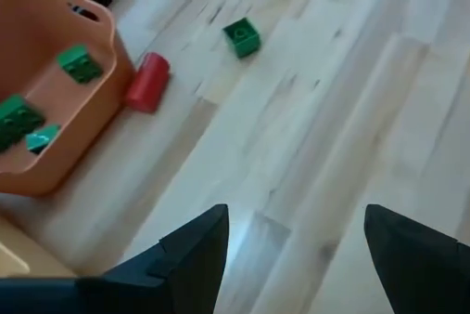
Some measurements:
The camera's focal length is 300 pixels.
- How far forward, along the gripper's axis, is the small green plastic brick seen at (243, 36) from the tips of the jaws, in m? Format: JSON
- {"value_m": 0.273}
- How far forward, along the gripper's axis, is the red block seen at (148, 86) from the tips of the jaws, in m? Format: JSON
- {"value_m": 0.237}
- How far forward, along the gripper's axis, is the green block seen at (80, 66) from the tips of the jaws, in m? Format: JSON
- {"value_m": 0.256}
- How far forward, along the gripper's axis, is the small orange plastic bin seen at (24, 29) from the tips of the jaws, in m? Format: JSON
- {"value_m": 0.267}
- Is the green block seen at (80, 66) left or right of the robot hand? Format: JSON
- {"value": "left"}
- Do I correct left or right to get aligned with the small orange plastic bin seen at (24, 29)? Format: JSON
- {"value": "left"}
